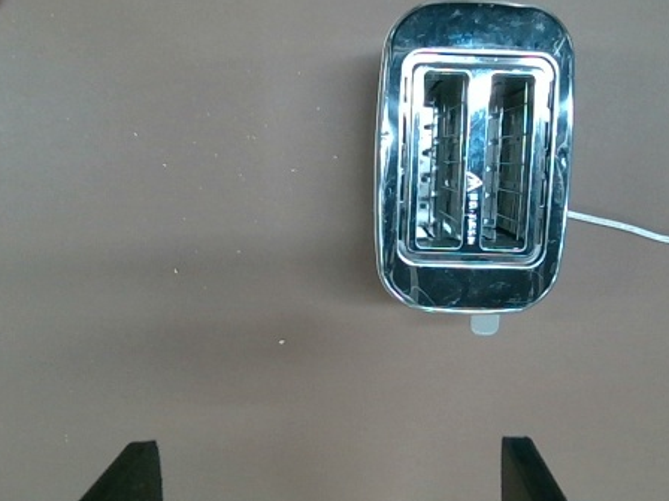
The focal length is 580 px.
<question>Quick one: the toaster near [472, 176] nearer the lens than pixel [633, 404]? Reply YES or NO.</question>
<answer>YES</answer>
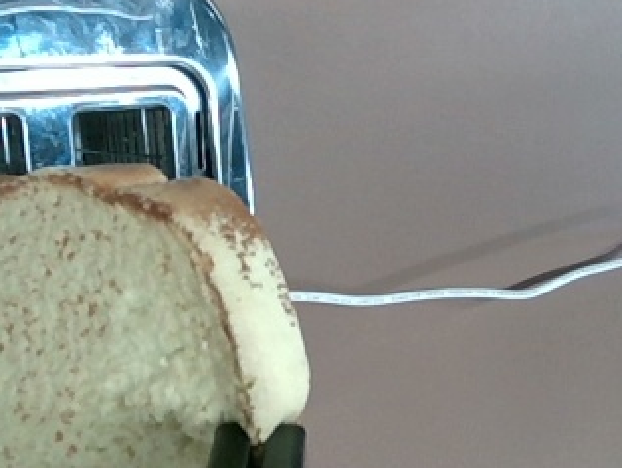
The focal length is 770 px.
<question>Quick one: pixel [411, 155] nearer the lens than the bread near [78, 351]? Reply YES or NO.</question>
<answer>NO</answer>
